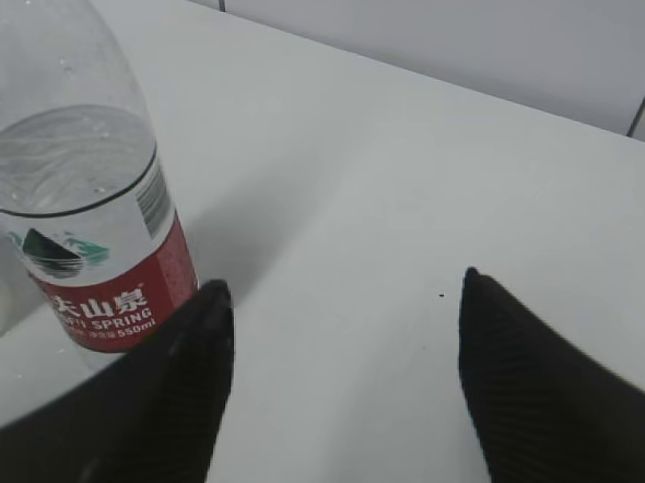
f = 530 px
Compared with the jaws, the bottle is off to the left.
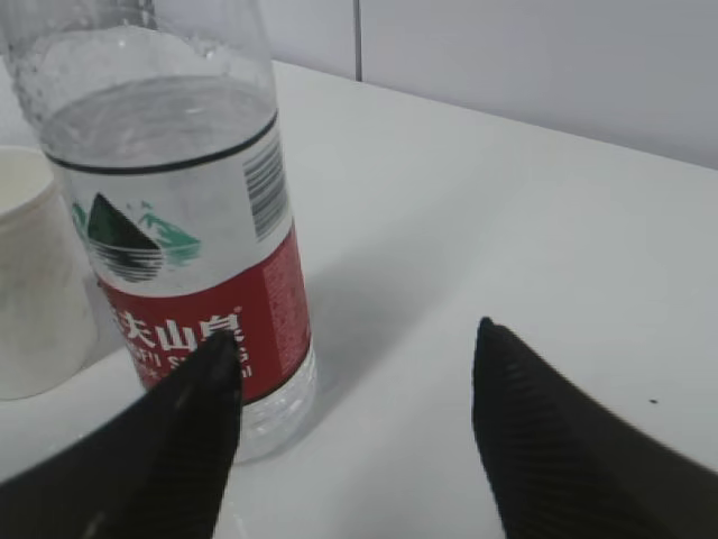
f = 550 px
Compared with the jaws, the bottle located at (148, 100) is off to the left.
